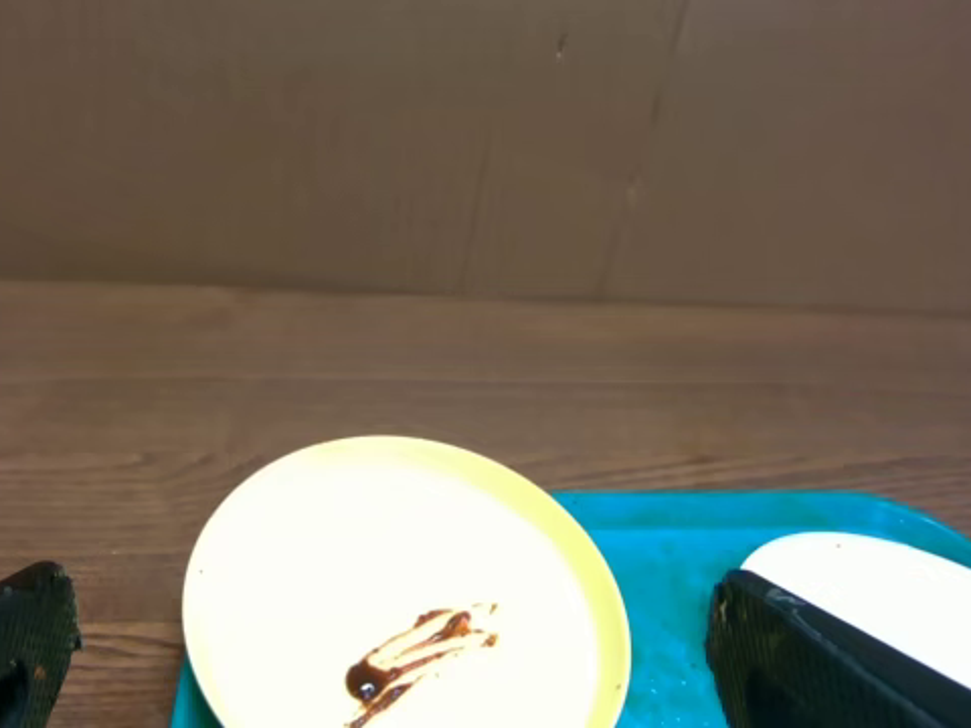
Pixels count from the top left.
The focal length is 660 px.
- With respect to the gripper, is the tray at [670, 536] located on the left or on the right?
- Right.
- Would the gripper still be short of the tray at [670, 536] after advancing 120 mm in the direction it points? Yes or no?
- Yes
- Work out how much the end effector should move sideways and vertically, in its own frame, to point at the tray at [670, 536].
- 153 mm to the right, then 171 mm down.
